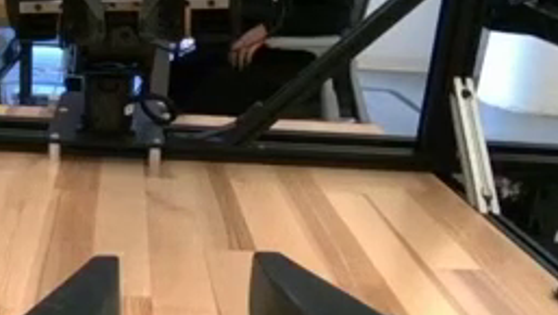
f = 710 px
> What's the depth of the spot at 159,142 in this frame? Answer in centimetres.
approx. 75 cm
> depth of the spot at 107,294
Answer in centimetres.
approx. 9 cm
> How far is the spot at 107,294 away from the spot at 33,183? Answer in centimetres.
approx. 60 cm
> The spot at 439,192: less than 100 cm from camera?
yes
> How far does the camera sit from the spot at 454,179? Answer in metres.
approx. 0.82 m
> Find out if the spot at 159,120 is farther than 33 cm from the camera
yes
